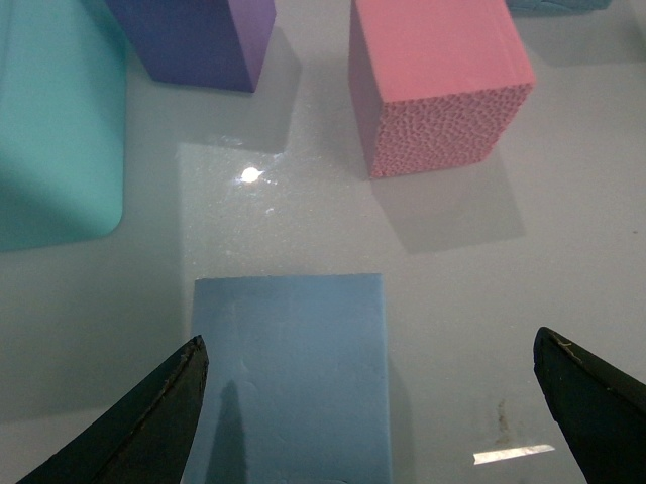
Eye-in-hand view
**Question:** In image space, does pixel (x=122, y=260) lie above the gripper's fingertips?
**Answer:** Yes.

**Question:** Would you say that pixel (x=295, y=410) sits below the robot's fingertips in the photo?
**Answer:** Yes.

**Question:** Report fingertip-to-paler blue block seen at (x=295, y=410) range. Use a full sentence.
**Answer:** The gap between the jaw tips and the paler blue block seen at (x=295, y=410) is about 31 mm.

